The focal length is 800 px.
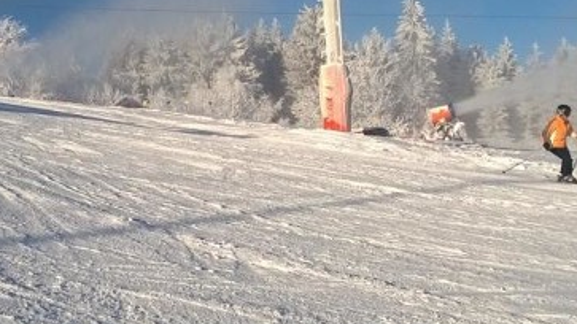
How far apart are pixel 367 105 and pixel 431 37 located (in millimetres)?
15364

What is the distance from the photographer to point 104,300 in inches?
230

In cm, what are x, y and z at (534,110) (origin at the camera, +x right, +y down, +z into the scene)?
(1877, -403, 6460)

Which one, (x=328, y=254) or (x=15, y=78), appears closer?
(x=328, y=254)

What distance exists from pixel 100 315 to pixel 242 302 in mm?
1171

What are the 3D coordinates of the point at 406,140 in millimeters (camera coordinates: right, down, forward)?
(2859, -540, 20347)

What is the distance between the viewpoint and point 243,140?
55.2ft

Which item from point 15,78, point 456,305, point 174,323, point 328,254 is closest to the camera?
point 174,323

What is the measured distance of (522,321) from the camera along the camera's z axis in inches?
256

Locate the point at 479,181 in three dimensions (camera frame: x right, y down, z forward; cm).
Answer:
(317, 33, 1402)

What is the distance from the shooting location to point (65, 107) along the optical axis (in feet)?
71.3

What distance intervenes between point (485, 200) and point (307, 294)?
619 centimetres

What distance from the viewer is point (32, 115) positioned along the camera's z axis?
55.5ft

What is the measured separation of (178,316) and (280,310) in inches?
32.9

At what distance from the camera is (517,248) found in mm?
9124

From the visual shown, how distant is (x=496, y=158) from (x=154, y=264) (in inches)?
491

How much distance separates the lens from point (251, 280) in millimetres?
6829

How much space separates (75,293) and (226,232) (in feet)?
8.93

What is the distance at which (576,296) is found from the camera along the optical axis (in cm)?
738

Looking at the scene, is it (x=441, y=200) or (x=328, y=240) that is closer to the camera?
(x=328, y=240)

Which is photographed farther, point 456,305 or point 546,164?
point 546,164

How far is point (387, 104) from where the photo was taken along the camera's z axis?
55.7 metres

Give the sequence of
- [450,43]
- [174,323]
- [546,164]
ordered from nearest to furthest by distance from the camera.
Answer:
[174,323] → [546,164] → [450,43]
